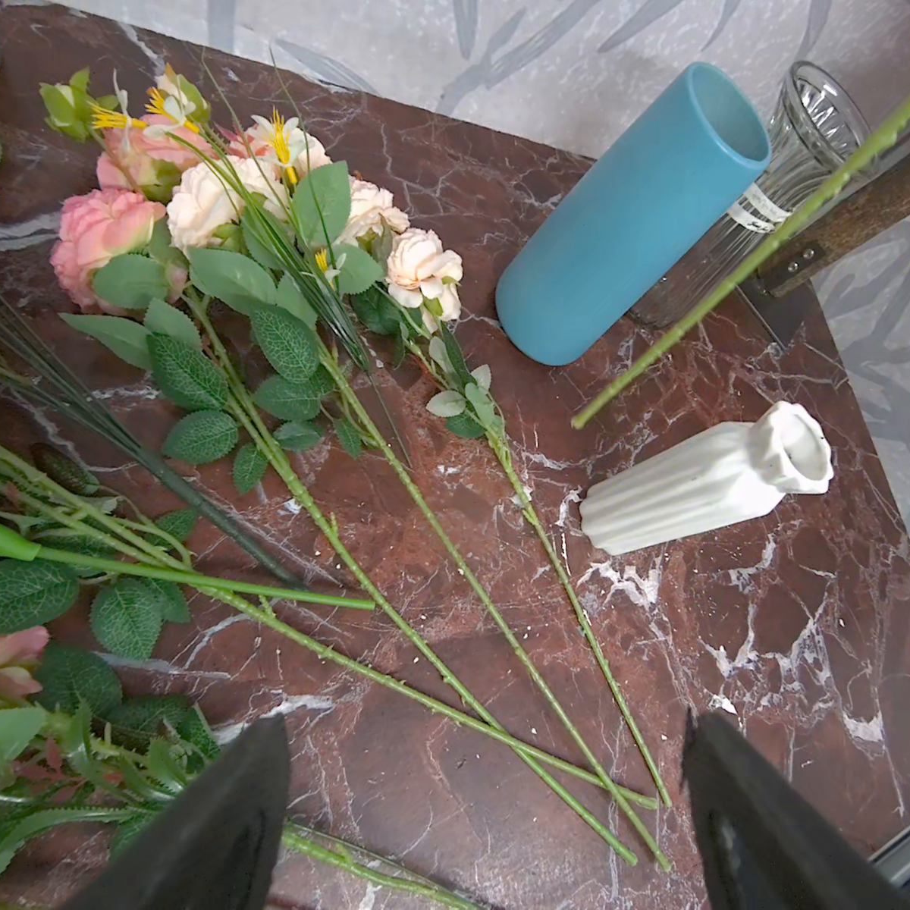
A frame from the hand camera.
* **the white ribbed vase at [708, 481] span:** 18cm
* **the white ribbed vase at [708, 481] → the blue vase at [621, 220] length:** 17cm
